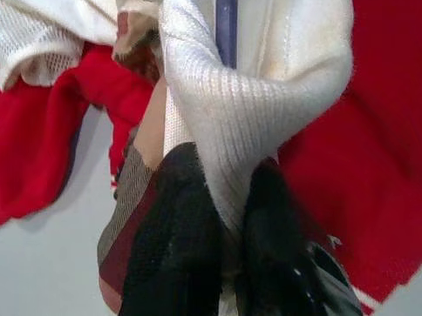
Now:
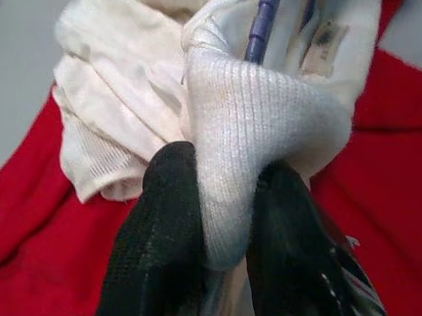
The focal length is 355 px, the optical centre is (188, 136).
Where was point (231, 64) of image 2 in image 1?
moved
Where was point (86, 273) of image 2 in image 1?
[15, 170]
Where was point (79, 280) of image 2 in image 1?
[8, 178]
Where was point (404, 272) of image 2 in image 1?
[375, 134]
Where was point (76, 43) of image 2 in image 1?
out of view
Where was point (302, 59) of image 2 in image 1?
out of view
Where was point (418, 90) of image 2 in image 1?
out of view
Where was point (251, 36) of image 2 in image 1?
moved
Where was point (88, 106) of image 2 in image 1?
out of view
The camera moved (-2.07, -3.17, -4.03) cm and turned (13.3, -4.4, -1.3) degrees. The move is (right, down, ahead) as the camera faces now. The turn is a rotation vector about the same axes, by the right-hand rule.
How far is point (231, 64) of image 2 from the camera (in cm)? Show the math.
In image 1: it moved, so can't triangulate
Depth by eye ≈ 6.7 cm
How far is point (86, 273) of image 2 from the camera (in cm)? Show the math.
In image 1: (15, 170)
Lens distortion: small
Without the rotation = (15, 170) rotated by (-13.3, 4.4, 1.3) degrees = (39, 250)
Disparity in x = 39 - 86 = -47 px
Pixels from centre = 39 - 188 = -149 px
Depth = (focal length · move right - pixels from centre · move ahead) / disparity = (355 · (-2.07) - (-149) · (-4.03)) / (-47) = (-734.85 - 600.47) / (-47) = -1335.32 / (-47) = 28.4 cm
